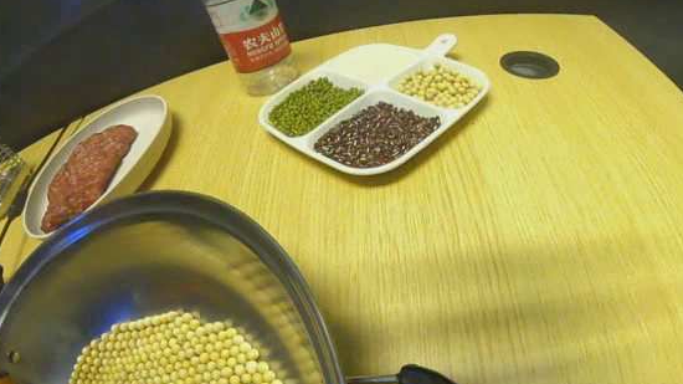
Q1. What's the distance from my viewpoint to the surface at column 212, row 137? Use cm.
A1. 37.4

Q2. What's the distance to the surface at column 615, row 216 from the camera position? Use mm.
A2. 199

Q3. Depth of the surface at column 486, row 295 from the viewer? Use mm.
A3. 190

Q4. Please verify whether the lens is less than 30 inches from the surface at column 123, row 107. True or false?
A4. True

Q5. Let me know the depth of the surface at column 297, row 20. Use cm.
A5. 46.1

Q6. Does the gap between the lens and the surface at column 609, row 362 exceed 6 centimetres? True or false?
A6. True

